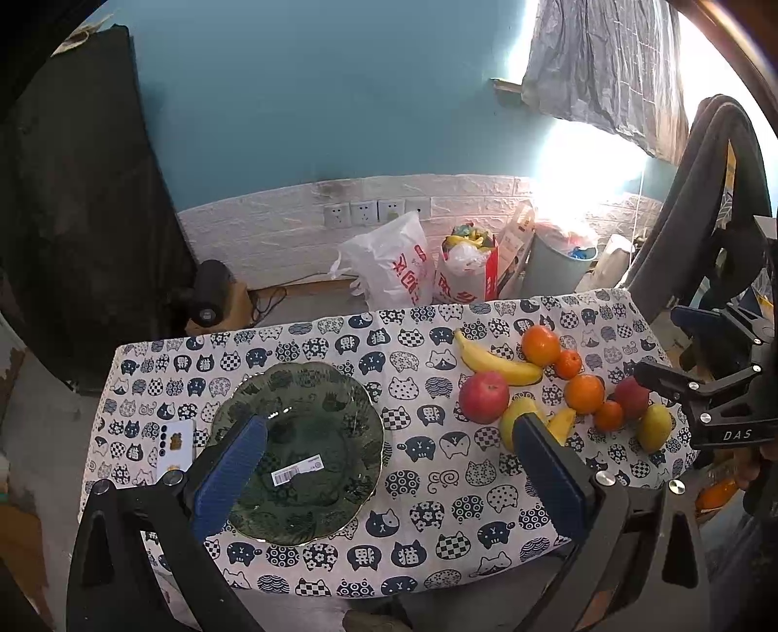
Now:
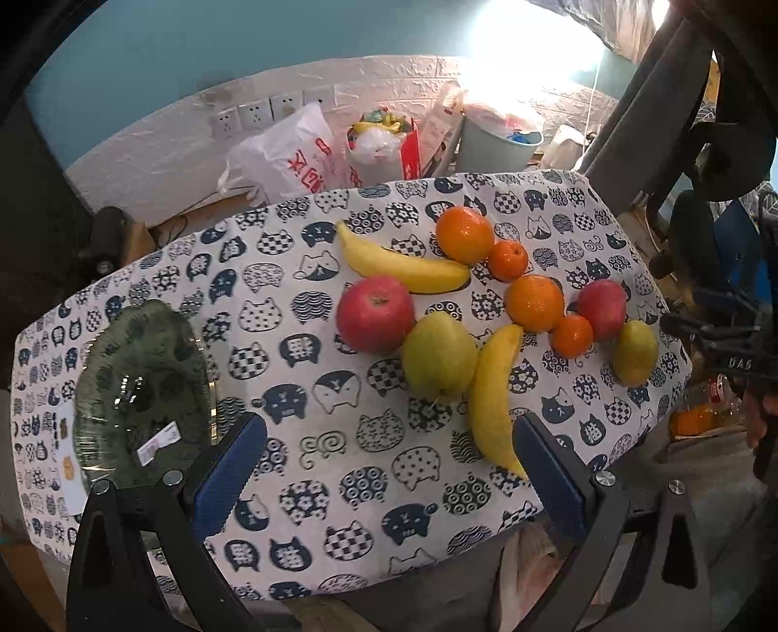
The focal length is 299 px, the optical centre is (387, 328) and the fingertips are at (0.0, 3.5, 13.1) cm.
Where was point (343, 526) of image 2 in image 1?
[451, 535]
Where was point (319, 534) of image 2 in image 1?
[434, 538]
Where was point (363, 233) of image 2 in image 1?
[472, 339]
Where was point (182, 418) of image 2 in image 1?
[326, 454]
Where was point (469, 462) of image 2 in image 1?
[537, 496]
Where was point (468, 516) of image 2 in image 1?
[535, 531]
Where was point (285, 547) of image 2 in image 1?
[407, 548]
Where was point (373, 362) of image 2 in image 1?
[478, 428]
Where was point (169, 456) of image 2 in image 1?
[307, 480]
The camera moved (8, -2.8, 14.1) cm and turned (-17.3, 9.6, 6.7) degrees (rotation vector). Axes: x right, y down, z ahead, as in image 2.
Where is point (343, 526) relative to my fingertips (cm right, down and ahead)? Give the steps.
Same point in image 1: (451, 535)
Lens distortion: too large to triangulate
Depth by eye ≈ 20.7 cm
Right of the camera ≈ -3.6 cm
Down from the camera ≈ 16.5 cm
From the fingertips = (right, down, depth) - fingertips = (-3.6, 16.5, 20.7) - (0.0, 3.5, 13.1) = (-3.6, 13.0, 7.6) cm
Is that point where the fingertips would close? no
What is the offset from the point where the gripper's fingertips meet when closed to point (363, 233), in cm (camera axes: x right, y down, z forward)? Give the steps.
Same point in image 1: (472, 339)
Lens distortion: too large to triangulate
Depth by eye ≈ 33.6 cm
Right of the camera ≈ -2.7 cm
Down from the camera ≈ -11.1 cm
From the fingertips = (right, down, depth) - fingertips = (-2.7, -11.1, 33.6) - (0.0, 3.5, 13.1) = (-2.7, -14.6, 20.5) cm
Is that point where the fingertips would close? no
